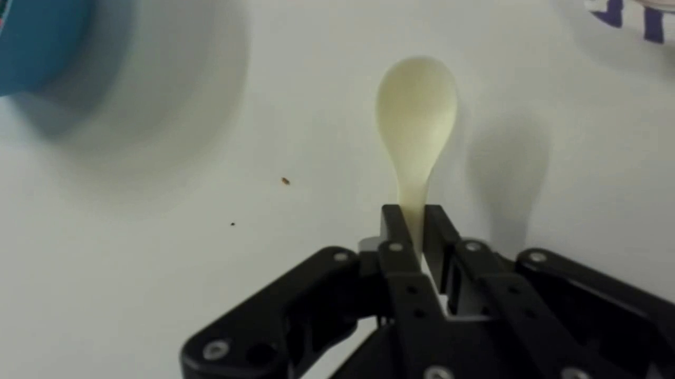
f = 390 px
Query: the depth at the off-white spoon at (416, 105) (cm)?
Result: 17 cm
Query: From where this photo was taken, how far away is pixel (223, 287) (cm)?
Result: 23 cm
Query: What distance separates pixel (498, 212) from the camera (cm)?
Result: 19 cm
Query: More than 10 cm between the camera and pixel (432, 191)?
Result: Yes
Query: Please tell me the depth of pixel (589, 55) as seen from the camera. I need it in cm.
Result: 18 cm
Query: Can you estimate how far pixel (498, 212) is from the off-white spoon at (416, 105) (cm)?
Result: 7 cm
